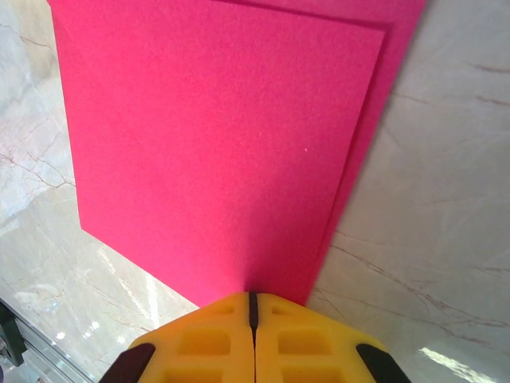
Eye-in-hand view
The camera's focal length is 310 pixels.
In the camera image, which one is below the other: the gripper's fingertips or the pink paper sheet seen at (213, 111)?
the gripper's fingertips
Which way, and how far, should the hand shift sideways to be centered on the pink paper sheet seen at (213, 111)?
1 cm left
